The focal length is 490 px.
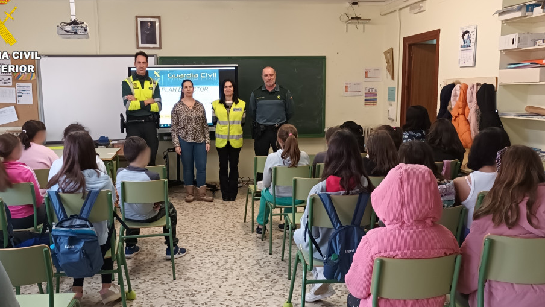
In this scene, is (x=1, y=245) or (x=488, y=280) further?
(x=1, y=245)

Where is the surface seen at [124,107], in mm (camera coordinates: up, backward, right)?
(647, -6750, -2089)

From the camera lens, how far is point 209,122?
6.75 metres

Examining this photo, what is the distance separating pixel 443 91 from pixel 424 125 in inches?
44.0

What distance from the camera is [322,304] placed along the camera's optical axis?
3053mm

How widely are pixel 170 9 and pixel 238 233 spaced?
373cm

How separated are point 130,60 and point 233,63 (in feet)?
4.78

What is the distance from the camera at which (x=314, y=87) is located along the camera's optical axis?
24.1 feet

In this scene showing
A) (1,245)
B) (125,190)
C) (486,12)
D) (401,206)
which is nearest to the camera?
(401,206)

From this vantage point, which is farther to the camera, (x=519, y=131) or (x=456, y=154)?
(x=519, y=131)

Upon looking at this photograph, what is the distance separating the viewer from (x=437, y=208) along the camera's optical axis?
1.87 m

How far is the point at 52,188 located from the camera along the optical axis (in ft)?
9.53

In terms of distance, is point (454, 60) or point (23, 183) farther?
point (454, 60)

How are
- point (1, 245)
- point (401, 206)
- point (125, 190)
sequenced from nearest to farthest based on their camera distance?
point (401, 206)
point (1, 245)
point (125, 190)

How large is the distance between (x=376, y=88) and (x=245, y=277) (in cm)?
485

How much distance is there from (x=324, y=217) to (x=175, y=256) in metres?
1.70

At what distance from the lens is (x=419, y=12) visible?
6.51m

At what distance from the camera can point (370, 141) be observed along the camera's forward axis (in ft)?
11.3

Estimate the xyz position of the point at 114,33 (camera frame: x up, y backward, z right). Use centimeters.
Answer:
(167, -668, -221)

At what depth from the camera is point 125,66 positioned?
264 inches

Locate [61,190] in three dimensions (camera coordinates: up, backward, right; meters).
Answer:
(-0.23, -2.85, -1.28)

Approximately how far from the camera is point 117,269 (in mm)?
2830

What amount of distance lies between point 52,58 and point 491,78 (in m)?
5.43
